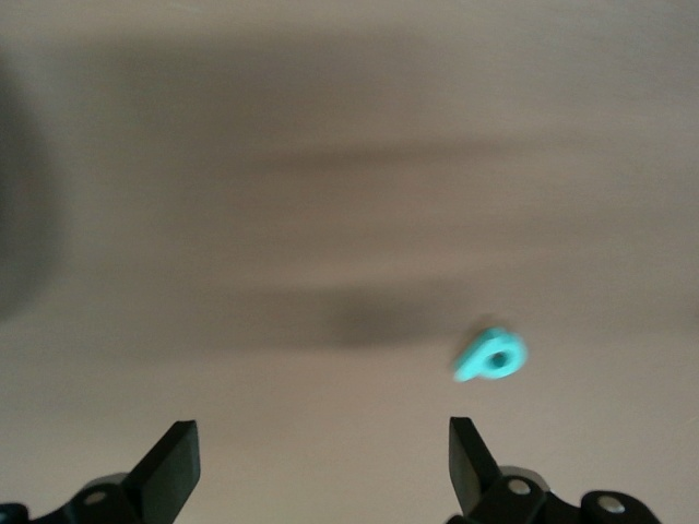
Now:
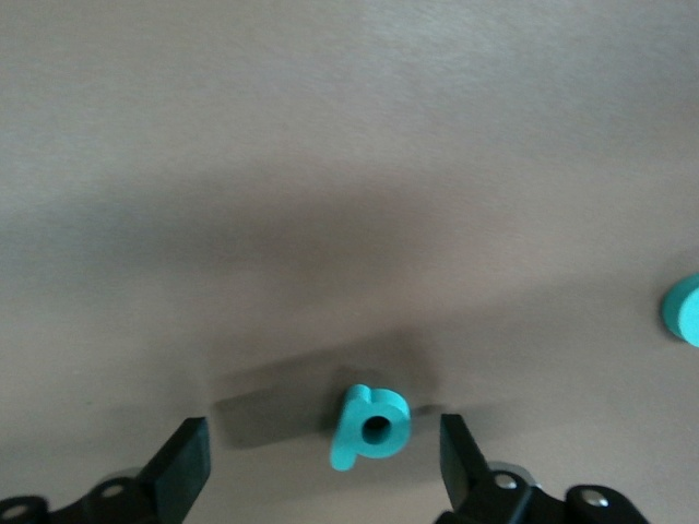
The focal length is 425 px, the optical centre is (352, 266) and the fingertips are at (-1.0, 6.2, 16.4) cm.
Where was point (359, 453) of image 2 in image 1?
[479, 373]
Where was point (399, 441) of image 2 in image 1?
[512, 368]
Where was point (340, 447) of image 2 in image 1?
[465, 368]
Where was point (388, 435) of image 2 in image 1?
[503, 364]
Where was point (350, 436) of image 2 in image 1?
[480, 361]
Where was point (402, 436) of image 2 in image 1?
[516, 364]
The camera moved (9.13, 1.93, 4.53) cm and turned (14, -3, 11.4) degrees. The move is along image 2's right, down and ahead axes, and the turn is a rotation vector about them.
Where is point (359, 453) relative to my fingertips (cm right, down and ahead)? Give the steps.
In image 1: (479, 373)
Lens distortion: small
Without the rotation = (479, 373) rotated by (-14, 3, -11.4) degrees = (549, 462)
Shift in x = 549 - 359 = 190 px
Pixels from centre = 549 - 352 = 197 px
Depth = (focal length * move right - pixels from centre * move ahead) / shift = (425 * 9.13 - 197 * 4.53) / 190 = (3880.25 - 892.41) / 190 = 2987.84 / 190 = 15.7 cm
Right of the camera = (x - centre x) * depth / focal length = (359 - 352) * 15.7 / 425 = 0.3 cm
Down from the camera = (y - centre y) * depth / focal length = (453 - 266) * 15.7 / 425 = 6.9 cm
Offset = (right, down, depth) - fingertips = (0.3, 6.9, 15.7) - (-1.0, 6.2, 16.4) = (1.3, 0.7, -0.7) cm
Is that point where the fingertips would close? yes
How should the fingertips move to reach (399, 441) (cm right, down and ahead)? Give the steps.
In image 1: (512, 368)
Lens distortion: small
Without the rotation = (512, 368) rotated by (-14, 3, -11.4) degrees = (583, 449)
Shift in x = 583 - 399 = 184 px
Pixels from centre = 583 - 352 = 231 px
Depth = (focal length * move right - pixels from centre * move ahead) / shift = (425 * 9.13 - 231 * 4.53) / 184 = (3880.25 - 1046.43) / 184 = 2833.82 / 184 = 15.4 cm
Right of the camera = (x - centre x) * depth / focal length = (399 - 352) * 15.4 / 425 = 1.7 cm
Down from the camera = (y - centre y) * depth / focal length = (441 - 266) * 15.4 / 425 = 6.3 cm
Offset = (right, down, depth) - fingertips = (1.7, 6.3, 15.4) - (-1.0, 6.2, 16.4) = (2.7, 0.1, -1.0) cm
Is that point where the fingertips would close? maybe
